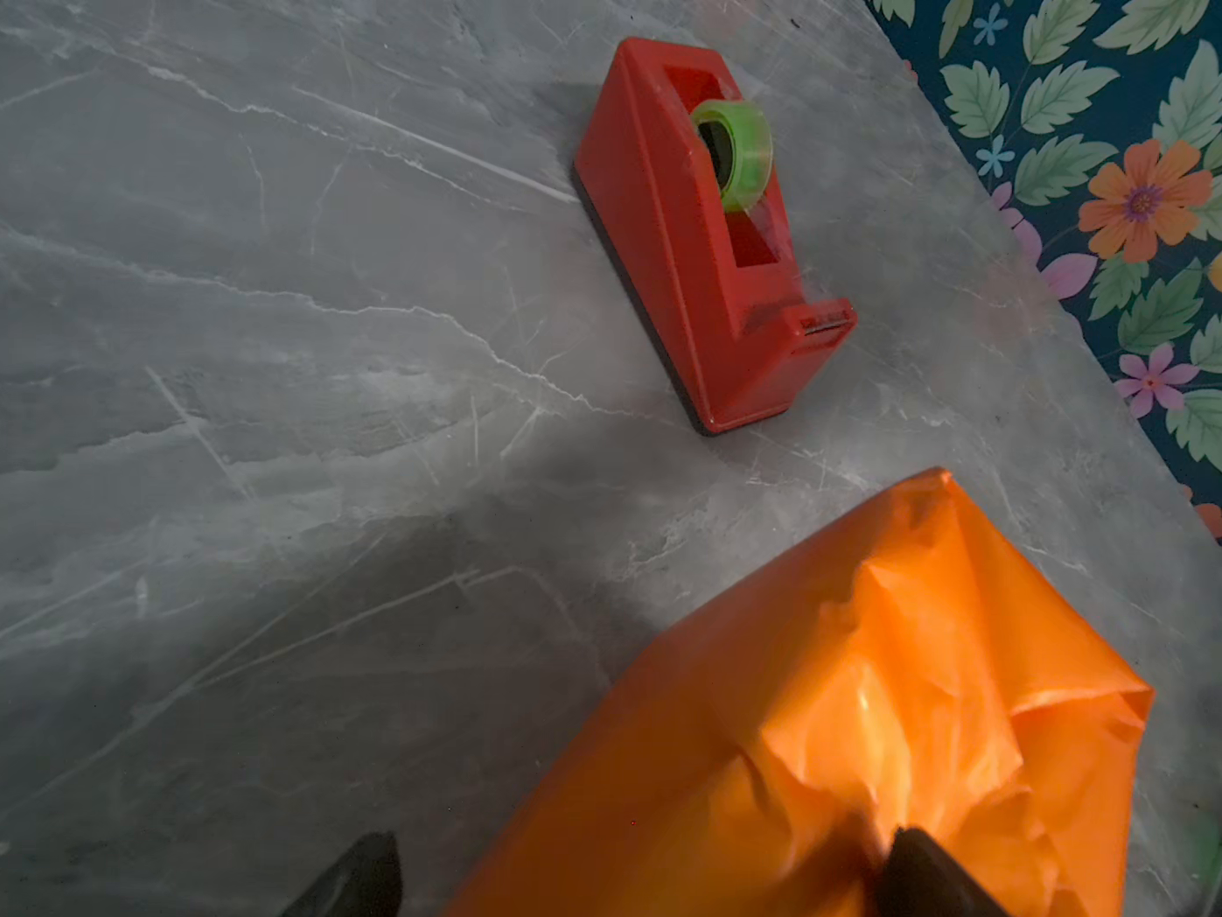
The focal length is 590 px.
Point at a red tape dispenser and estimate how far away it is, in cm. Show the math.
Location: (712, 245)
Opposite edges: (617, 266), (779, 191)
Span in pixels = √((779 − 617)² + (266 − 191)²) = 179 px
Real span ≈ 7.8 cm
Distance from the camera = focal length × real span / span in pixels = 590 × 7.8 / 179 = 25.7 cm
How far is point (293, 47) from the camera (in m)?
0.243
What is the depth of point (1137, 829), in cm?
33.0
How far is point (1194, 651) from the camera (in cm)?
43.2
